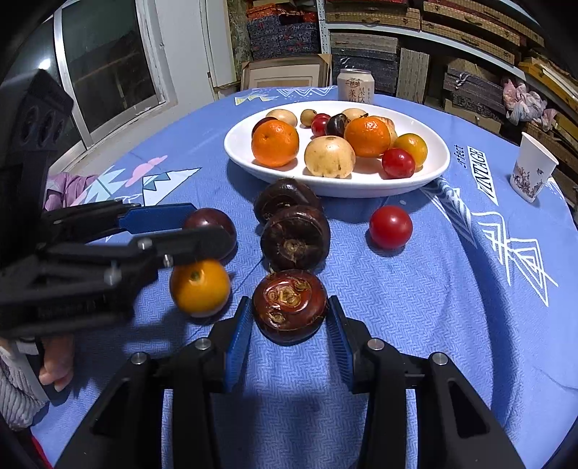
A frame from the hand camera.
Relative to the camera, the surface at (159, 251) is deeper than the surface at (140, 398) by forty-four millimetres.
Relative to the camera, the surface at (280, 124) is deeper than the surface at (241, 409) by ninety-four millimetres.
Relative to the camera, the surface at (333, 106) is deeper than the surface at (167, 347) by one hundred eighty-two millimetres.
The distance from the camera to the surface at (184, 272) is one hundred ten millimetres.
